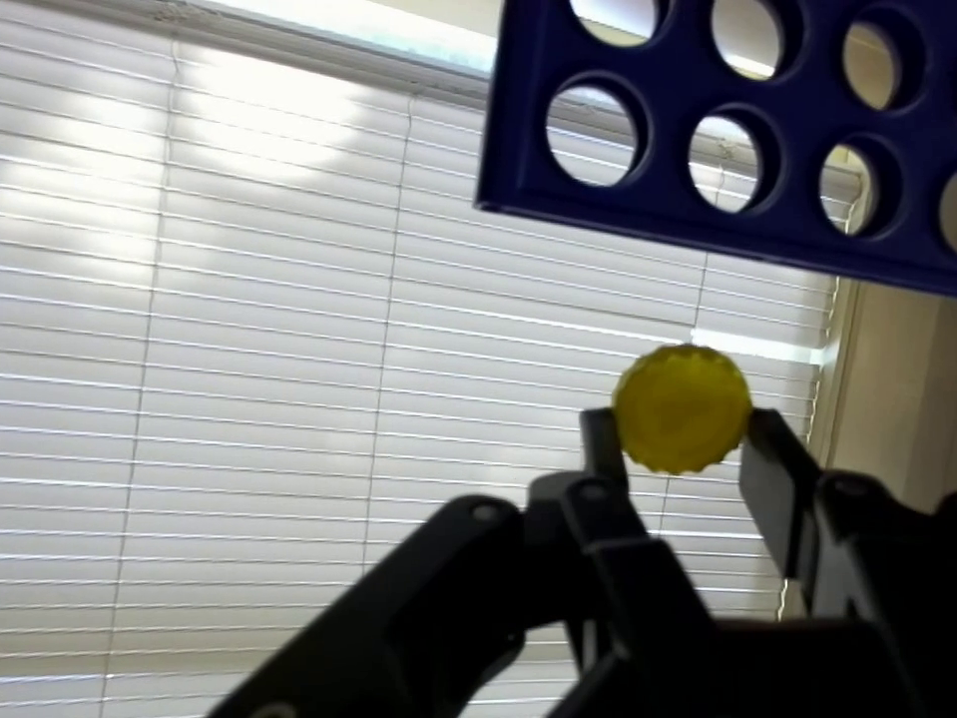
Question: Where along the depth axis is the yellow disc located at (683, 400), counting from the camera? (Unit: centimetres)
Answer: That's 15.6 cm.

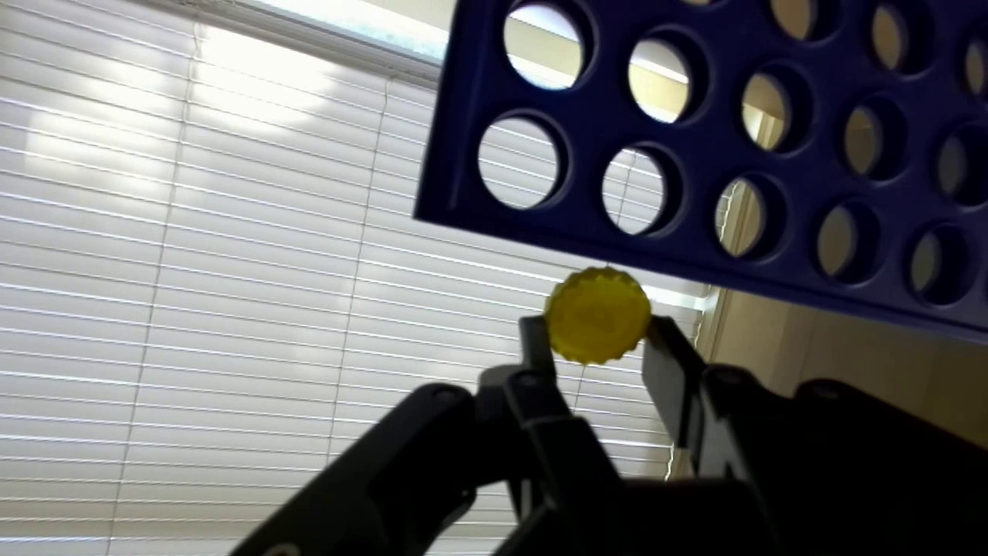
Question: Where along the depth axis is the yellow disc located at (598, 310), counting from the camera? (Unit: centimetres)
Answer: That's 16.0 cm.

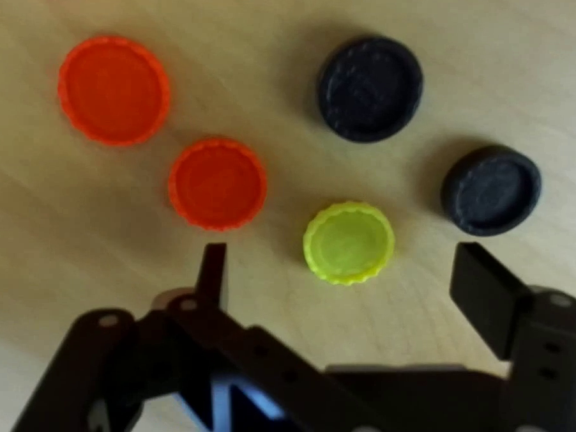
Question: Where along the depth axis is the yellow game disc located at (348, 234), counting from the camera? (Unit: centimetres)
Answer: That's 16.4 cm.

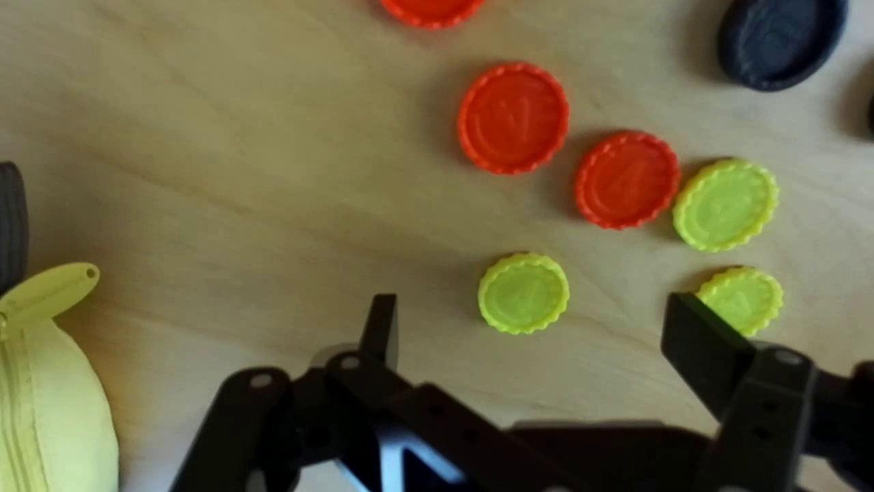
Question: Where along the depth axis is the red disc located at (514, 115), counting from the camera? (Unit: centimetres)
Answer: That's 14.2 cm.

